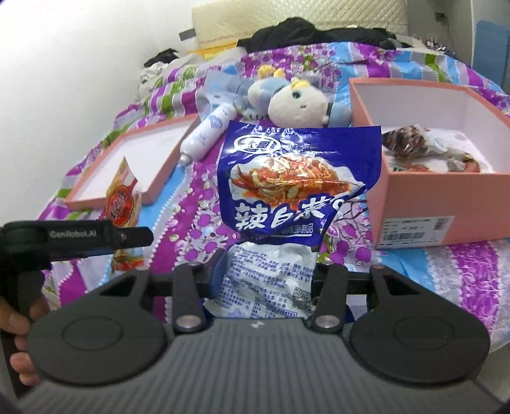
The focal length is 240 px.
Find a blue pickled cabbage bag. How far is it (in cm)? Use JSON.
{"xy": [286, 182], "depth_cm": 13.3}
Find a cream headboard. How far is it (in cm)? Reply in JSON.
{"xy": [220, 22], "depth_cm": 159.7}
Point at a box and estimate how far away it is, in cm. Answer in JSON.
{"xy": [415, 209], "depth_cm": 20.7}
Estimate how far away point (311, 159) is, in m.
0.140
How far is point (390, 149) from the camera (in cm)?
38.1
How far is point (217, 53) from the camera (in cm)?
149.1
